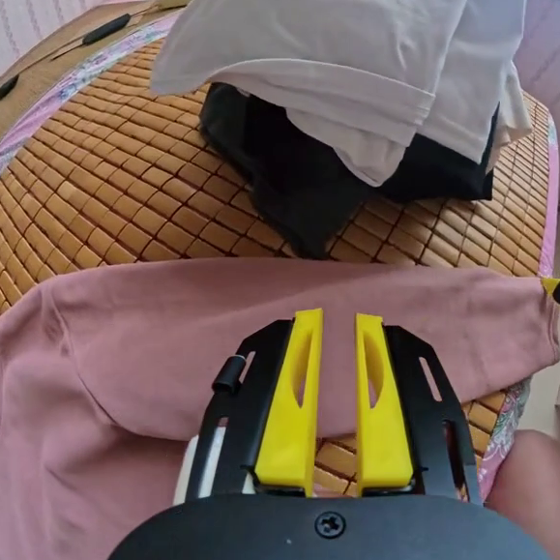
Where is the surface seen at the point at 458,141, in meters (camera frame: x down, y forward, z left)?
(-0.128, 0.189, -0.148)

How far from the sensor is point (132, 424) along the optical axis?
0.198m

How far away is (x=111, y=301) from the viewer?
0.255 meters

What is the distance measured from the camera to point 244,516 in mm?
44

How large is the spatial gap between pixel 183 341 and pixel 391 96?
253mm

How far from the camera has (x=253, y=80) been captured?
0.175m

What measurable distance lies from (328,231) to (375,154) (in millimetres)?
97

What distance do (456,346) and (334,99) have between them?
0.256 meters

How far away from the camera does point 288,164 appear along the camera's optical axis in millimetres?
256

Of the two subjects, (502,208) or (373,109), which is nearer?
(373,109)

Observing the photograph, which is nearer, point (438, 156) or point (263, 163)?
point (438, 156)

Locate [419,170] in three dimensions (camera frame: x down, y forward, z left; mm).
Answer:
(-102, 213, -119)

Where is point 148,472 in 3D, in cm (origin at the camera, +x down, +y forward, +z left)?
(16.5, 19.8, 12.9)

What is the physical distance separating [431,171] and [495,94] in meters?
0.105

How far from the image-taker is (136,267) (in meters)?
0.264

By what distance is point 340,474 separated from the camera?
7.76 inches

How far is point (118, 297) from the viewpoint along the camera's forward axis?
255mm

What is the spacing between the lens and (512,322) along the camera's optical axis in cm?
23.7

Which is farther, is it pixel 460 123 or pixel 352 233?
pixel 352 233

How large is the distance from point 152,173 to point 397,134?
0.290m

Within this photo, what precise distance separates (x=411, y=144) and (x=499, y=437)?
12.59 inches
